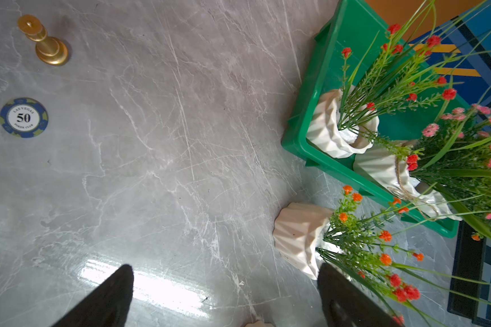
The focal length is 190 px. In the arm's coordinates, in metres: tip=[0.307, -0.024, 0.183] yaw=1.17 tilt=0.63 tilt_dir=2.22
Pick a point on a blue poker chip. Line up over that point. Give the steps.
Blue poker chip: pixel (24, 117)
Spot straight below the gripper: (185, 215)
Gap right in the image ≈ -0.171 m
Gap up in the image ≈ 0.108 m
Image right, in the arm's axes = (cos(yaw), sin(yaw)) = (cos(1.17), sin(1.17)) = (0.390, 0.921)
Image up, in the arm's axes = (-sin(yaw), cos(yaw)) = (-0.921, 0.390)
Move = gap right · image right + gap up · image up = -0.171 · (0.390, 0.921) + 0.108 · (-0.921, 0.390) = (-0.166, -0.115) m
Target = tip + move = (0.307, -0.024) + (-0.166, -0.115) = (0.141, -0.139) m
Distance to move = √((-0.166)² + (-0.115)²) = 0.202 m
Lined up before the move (within 0.02 m)? 0.202 ≥ 0.02, so no
